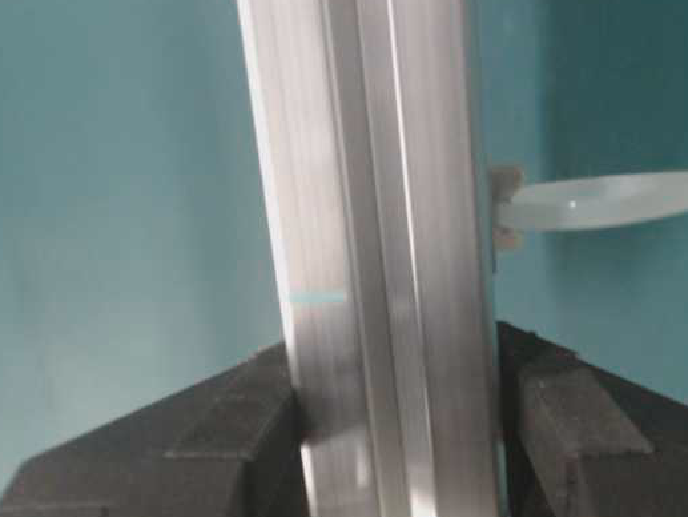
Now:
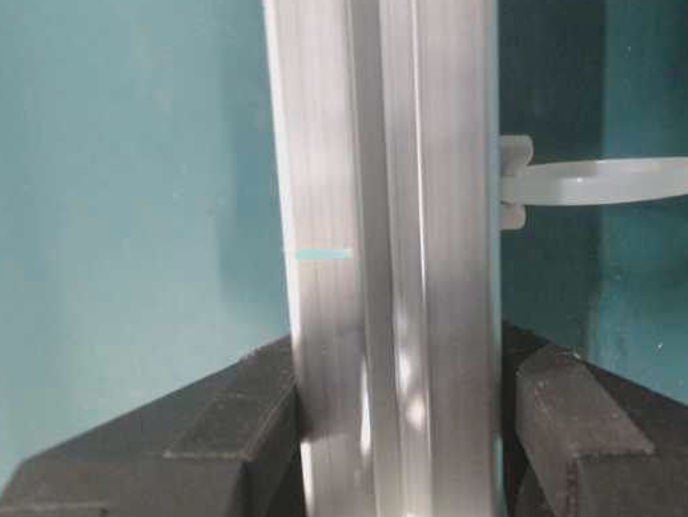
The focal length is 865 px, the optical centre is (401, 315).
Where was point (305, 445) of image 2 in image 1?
moved
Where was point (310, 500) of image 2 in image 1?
moved
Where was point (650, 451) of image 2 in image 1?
on the gripper
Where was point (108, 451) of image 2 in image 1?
on the gripper
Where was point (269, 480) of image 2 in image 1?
on the gripper
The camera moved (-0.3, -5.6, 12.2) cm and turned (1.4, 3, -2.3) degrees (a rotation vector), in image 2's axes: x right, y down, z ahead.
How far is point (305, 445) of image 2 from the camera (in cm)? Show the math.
Same point in image 1: it moved, so can't triangulate
Depth ≈ 12.4 cm
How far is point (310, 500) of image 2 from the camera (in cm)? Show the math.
Same point in image 1: it moved, so can't triangulate
Depth ≈ 12.7 cm
